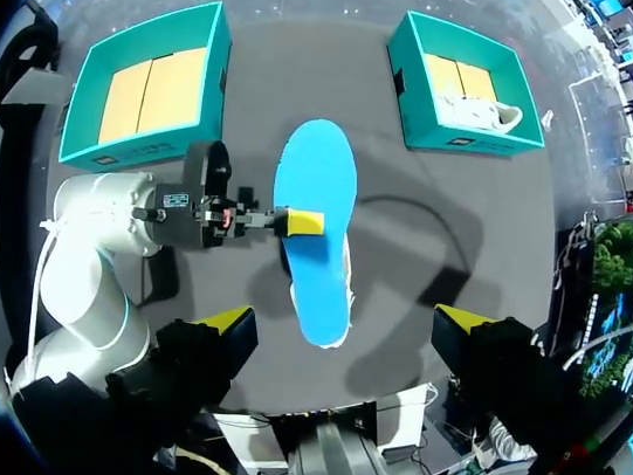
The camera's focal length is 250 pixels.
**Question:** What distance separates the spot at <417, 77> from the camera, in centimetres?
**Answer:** ~38.5 cm.

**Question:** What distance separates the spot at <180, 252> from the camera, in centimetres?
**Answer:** ~46.1 cm.

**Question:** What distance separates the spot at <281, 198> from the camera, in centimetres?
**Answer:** ~25.2 cm.

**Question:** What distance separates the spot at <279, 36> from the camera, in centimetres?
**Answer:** ~45.0 cm.

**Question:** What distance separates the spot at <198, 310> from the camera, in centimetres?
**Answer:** ~47.0 cm.

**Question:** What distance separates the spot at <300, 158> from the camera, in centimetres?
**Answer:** ~25.8 cm.

